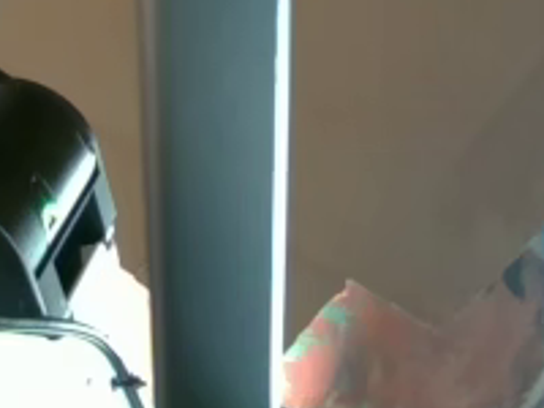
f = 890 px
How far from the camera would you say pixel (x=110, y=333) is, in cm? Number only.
34
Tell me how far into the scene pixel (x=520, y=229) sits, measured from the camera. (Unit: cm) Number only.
105
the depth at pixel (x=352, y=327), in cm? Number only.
282
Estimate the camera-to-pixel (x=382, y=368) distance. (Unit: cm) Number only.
288
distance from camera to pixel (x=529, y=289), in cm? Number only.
277
